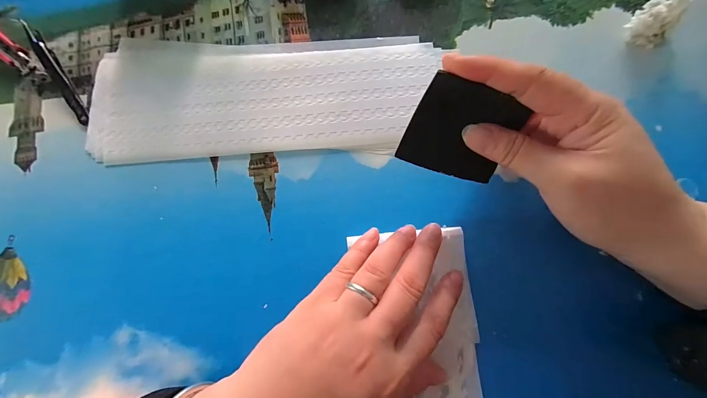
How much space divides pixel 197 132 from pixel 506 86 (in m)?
0.221

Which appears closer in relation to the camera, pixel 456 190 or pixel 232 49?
pixel 456 190

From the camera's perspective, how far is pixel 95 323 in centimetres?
22.3

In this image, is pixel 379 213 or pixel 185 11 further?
pixel 185 11

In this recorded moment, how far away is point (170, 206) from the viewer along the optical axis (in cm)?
23.5

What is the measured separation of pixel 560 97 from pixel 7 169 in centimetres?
40.3

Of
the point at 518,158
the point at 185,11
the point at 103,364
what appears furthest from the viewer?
the point at 185,11

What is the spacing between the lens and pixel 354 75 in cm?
23.9

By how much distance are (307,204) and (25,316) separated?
234 millimetres

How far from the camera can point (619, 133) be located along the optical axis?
0.484 ft

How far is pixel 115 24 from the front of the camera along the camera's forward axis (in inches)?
10.45

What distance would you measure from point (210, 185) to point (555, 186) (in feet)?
0.766

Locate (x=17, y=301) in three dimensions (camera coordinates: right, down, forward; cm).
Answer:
(-25.9, 7.9, 22.9)

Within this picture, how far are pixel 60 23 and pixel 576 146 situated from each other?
41.6cm

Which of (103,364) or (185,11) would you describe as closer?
(103,364)

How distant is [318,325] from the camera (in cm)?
15.8

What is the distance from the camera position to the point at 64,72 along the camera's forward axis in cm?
25.7

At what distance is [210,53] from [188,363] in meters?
0.244

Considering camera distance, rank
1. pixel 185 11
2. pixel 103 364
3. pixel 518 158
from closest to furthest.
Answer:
1. pixel 518 158
2. pixel 103 364
3. pixel 185 11

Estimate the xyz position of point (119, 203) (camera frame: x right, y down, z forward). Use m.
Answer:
(-0.186, 0.004, 0.237)

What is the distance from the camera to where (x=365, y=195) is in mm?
232

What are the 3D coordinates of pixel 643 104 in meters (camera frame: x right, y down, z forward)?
(0.216, -0.071, 0.222)

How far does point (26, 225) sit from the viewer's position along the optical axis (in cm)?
23.7
